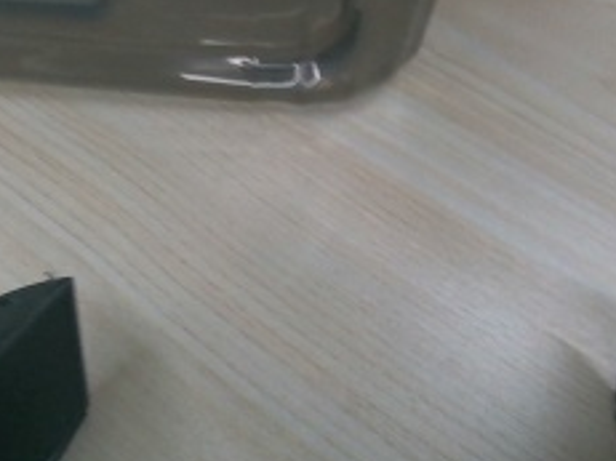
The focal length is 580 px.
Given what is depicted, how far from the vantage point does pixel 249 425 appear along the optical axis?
3.75 inches

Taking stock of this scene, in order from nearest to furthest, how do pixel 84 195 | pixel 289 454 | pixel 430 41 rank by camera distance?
pixel 289 454
pixel 84 195
pixel 430 41

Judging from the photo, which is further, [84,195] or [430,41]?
[430,41]

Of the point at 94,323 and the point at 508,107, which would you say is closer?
the point at 94,323

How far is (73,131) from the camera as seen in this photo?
0.414 feet

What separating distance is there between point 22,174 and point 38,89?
0.024 m

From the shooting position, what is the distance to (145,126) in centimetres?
12.7

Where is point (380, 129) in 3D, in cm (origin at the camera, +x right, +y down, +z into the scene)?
(1.6, -2.2, 12.8)

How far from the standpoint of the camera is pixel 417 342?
10.3cm

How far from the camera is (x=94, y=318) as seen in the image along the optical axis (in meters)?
0.105

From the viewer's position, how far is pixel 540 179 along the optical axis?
121mm

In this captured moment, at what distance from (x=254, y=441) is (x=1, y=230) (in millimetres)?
66

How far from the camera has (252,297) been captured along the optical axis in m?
0.107

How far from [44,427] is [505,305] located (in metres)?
0.079

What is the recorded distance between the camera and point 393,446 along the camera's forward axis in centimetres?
9.4

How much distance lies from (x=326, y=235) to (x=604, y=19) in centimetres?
9.3

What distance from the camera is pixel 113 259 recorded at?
11.1cm

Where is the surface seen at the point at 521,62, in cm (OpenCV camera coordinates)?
(5.0, -3.9, 13.8)

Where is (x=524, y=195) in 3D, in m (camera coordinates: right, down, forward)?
(0.044, -0.007, 0.119)

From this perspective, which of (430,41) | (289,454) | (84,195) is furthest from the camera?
(430,41)

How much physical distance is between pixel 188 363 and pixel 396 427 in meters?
0.037

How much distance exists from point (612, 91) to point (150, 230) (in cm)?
10.7
